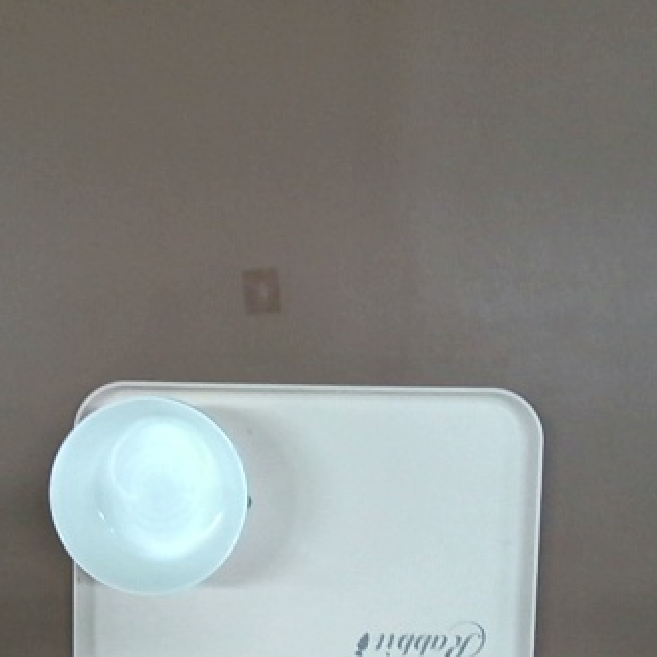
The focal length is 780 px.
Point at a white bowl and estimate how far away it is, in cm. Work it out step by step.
Position in the image: (151, 493)
Opposite edges: (51, 496), (248, 496)
Apparent size = 248 - 51 = 197 px
Physical size ≈ 12.1 cm
Distance from the camera = focal length * physical size / apparent size = 780 * 12.1 / 197 = 47.9 cm
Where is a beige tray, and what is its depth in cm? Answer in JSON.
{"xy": [396, 551], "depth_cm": 51.6}
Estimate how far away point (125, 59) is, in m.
0.504
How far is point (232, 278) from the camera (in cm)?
51.1
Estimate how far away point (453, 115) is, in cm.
49.8
